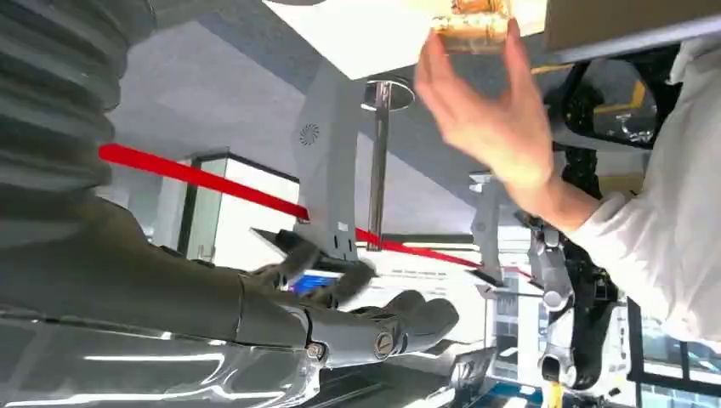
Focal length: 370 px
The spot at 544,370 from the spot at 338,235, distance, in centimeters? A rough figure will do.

102 cm

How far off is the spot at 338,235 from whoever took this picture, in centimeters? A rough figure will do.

136 cm

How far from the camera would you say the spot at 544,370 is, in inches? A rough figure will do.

59 in

